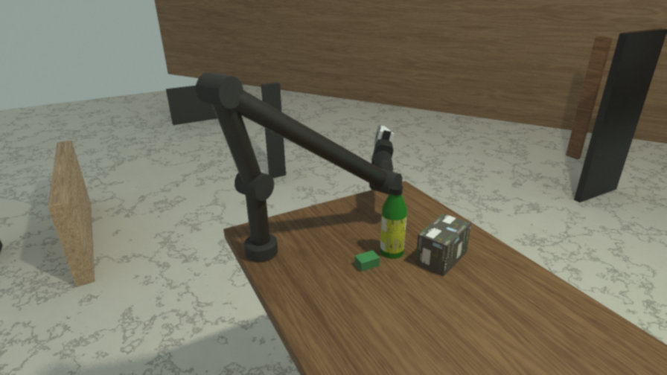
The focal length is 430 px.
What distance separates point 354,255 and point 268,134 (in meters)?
1.806

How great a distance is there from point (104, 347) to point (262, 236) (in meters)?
1.015

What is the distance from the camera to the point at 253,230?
0.919m

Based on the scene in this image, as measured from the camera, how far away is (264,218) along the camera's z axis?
2.995 ft

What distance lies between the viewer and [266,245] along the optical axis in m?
0.934

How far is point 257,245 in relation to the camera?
0.934m

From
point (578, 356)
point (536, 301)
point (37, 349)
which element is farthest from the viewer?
point (37, 349)

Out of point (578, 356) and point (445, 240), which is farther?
point (445, 240)

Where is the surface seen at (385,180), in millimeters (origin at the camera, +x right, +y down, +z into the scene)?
(124, -17, 1002)

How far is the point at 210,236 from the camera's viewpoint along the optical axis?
2175mm

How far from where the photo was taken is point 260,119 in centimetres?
79.2

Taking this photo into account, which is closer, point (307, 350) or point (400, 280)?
point (307, 350)

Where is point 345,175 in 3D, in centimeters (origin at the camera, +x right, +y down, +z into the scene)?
(8.1, -7.6, 280.3)

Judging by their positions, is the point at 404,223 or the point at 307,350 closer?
the point at 307,350

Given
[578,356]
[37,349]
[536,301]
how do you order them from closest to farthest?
[578,356] < [536,301] < [37,349]

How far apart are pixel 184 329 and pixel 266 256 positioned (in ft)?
2.878

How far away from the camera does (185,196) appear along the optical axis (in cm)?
256.6

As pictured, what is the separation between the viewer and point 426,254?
2.937 feet

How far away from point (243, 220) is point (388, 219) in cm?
153.5

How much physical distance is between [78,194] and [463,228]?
1875 millimetres

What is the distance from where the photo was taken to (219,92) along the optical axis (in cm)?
71.8

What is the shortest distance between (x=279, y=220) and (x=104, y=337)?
0.973 m

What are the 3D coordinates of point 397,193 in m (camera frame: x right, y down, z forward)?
(0.134, 0.013, 0.884)
